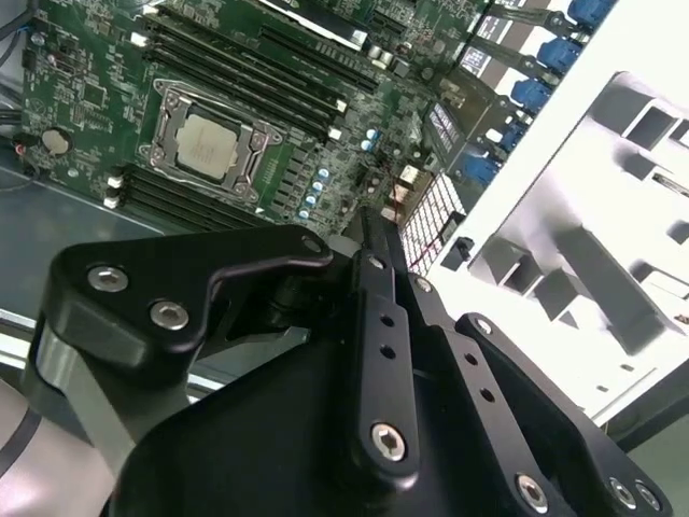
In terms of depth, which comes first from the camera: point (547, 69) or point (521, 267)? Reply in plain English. When point (547, 69) and point (521, 267) are compared by distance to the camera, the closer is point (547, 69).
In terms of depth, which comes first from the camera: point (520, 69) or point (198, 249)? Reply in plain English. When point (520, 69) and point (198, 249) are compared by distance to the camera, the closer is point (198, 249).
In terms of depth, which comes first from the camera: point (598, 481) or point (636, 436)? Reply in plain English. When point (598, 481) and point (636, 436) are compared by distance to the camera, the closer is point (598, 481).
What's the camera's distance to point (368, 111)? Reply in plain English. The distance between the lens and point (368, 111) is 323 millimeters.
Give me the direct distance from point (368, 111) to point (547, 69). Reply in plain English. Measured in 3D, the distance from point (368, 111) to point (547, 69) is 153 millimeters.
